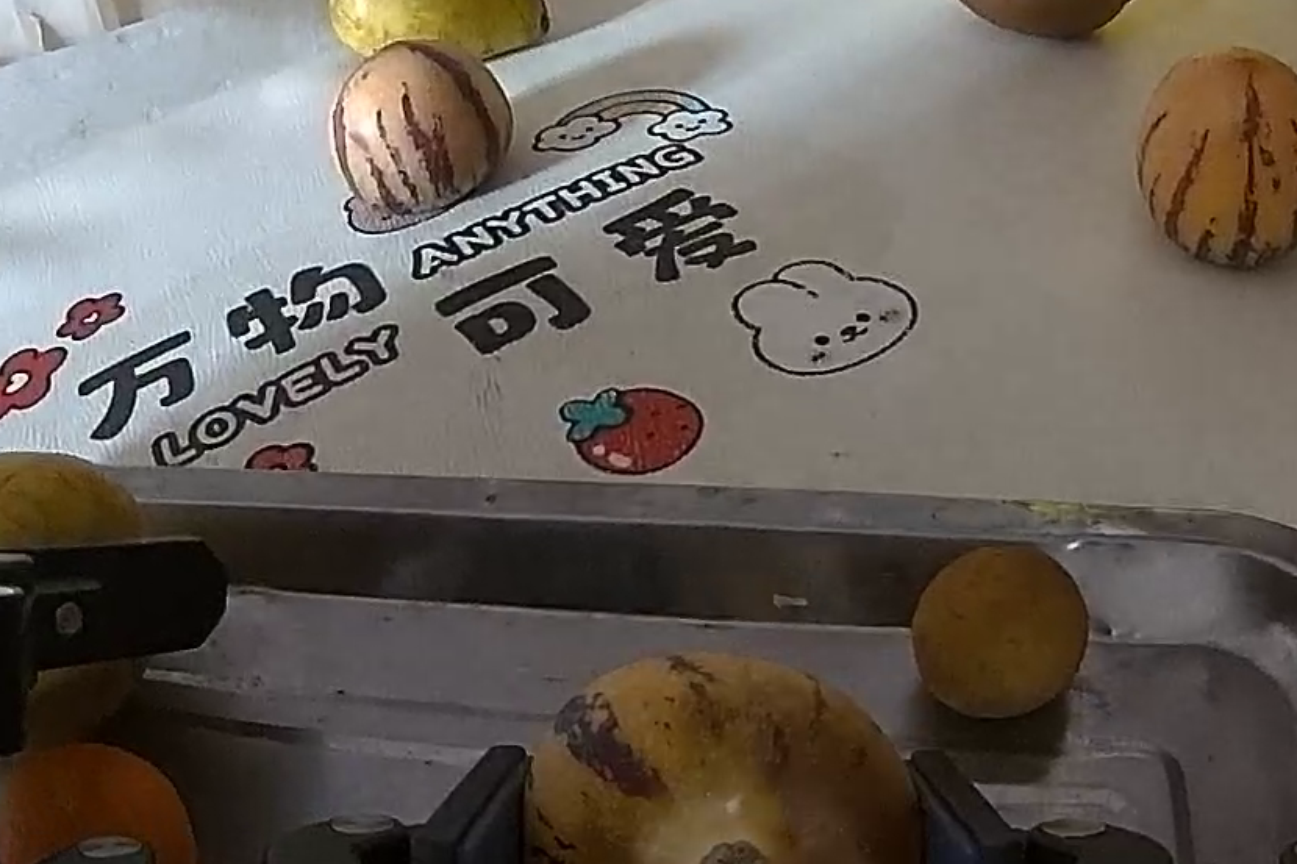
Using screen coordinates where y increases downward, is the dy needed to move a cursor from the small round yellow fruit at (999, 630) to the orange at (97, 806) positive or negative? positive
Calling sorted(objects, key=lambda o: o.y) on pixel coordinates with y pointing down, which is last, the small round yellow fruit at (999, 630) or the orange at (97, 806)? the orange
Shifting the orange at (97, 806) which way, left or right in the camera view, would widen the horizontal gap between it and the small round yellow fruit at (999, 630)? left
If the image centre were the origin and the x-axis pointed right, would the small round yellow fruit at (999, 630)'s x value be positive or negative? positive
